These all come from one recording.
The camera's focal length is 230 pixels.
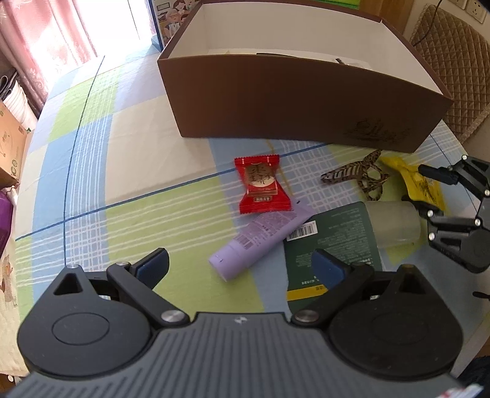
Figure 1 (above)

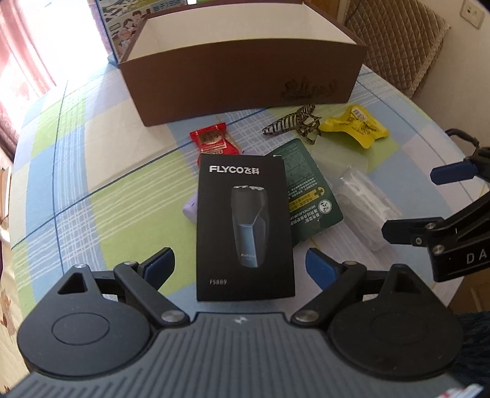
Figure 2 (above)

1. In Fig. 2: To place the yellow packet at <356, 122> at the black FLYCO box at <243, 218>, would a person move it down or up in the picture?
Down
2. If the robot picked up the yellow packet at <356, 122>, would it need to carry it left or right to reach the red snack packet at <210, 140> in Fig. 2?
Left
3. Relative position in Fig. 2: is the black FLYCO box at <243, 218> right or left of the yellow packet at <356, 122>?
Left
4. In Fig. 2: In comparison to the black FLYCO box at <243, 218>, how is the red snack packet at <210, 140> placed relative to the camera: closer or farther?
Farther
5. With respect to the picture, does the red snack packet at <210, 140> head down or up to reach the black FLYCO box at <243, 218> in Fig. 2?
Down
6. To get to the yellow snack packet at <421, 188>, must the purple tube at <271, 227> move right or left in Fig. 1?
Right
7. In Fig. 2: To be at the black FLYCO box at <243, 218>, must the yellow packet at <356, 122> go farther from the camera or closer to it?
Closer
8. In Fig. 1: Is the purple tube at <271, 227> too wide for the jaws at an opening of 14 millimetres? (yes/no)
Yes
